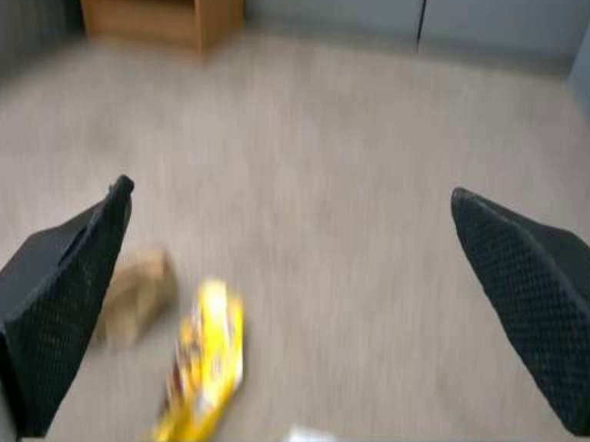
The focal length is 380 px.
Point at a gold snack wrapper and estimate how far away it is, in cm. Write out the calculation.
Location: (204, 378)
Edges: (176, 358), (242, 376)
Size in pixels = √((242 − 176)² + (376 − 358)²) = 68 px
Physical size ≈ 7.2 cm
Depth = focal length × physical size ÷ size in pixels = 380 × 7.2 ÷ 68 = 40.2 cm
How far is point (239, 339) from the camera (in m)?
0.41
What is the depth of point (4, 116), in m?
0.78
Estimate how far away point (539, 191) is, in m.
0.61
